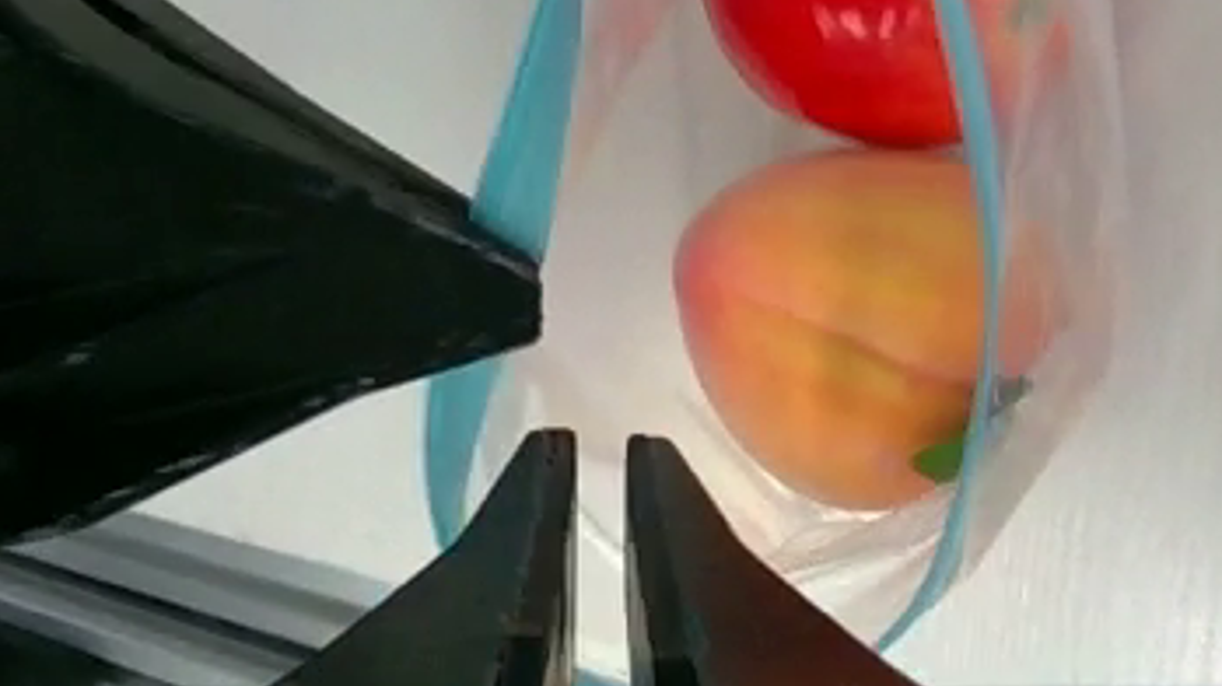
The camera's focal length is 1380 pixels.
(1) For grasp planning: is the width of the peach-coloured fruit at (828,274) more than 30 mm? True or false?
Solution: true
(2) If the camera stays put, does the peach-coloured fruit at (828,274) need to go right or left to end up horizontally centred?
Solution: left
